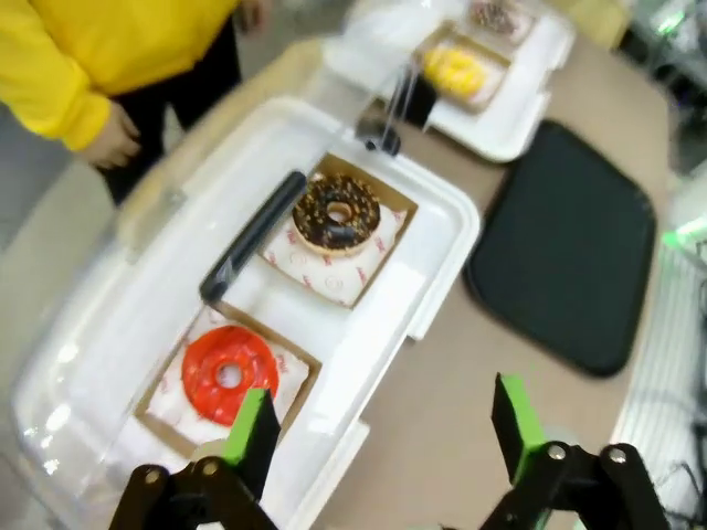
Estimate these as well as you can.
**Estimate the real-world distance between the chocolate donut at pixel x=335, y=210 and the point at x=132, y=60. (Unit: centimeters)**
36.7 centimeters

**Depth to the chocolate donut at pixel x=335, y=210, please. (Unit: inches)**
16.7 inches

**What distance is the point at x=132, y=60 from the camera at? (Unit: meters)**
0.441 meters

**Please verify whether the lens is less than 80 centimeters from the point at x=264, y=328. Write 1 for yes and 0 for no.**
1

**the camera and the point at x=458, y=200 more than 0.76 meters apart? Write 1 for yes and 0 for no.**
0

